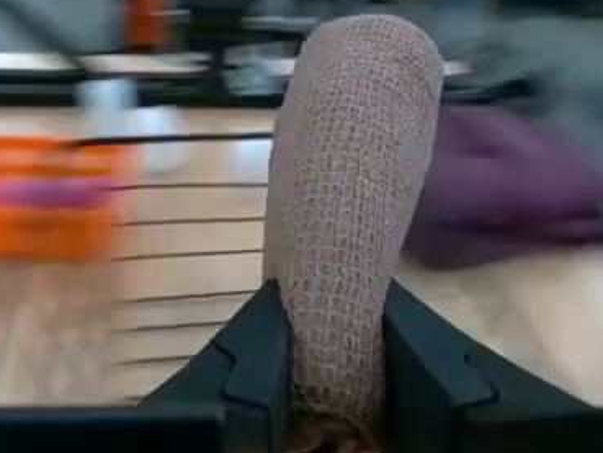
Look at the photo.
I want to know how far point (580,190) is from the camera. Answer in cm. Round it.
It's about 46 centimeters away.
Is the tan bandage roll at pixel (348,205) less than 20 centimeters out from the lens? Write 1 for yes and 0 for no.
1
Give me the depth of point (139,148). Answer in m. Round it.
That's 0.56 meters.
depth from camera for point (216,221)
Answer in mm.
It's roughly 472 millimeters from the lens.
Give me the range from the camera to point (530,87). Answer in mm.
Its depth is about 707 millimeters.
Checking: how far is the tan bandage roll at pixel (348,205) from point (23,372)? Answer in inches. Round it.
Around 12 inches, point to point.
